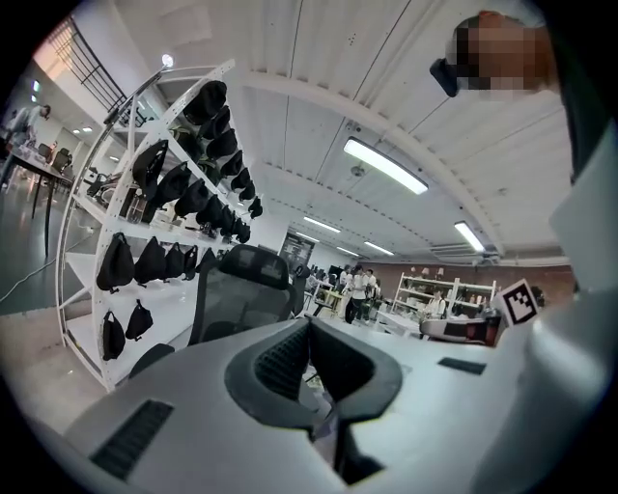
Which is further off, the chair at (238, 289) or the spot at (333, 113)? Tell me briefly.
I think the spot at (333, 113).
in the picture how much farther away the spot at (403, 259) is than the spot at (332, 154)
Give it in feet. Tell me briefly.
Estimated 7.1 ft.
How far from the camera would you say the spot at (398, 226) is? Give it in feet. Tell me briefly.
I'd say 11.8 ft.
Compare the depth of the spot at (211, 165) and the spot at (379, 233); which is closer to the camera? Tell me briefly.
I'd say the spot at (211, 165).
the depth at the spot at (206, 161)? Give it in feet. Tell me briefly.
It's about 3.2 ft away.
